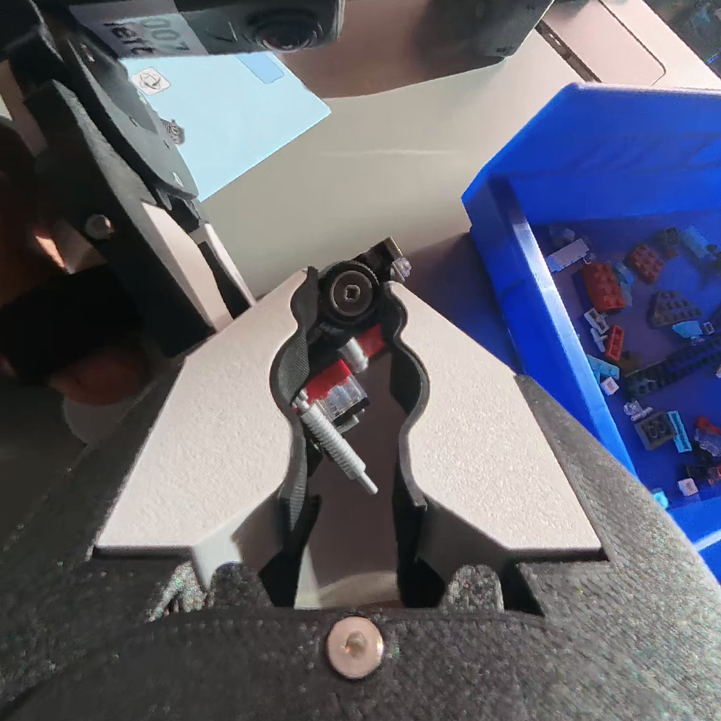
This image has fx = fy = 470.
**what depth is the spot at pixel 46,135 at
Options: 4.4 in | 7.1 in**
4.4 in

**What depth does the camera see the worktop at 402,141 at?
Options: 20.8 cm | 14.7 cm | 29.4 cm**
29.4 cm

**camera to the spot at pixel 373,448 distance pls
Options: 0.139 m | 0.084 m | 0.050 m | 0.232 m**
0.232 m

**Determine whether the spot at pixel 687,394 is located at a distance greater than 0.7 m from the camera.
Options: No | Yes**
No

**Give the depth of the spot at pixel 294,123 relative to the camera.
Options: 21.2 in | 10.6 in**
10.6 in

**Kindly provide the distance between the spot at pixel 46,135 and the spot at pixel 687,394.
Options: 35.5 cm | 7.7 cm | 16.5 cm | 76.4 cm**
35.5 cm

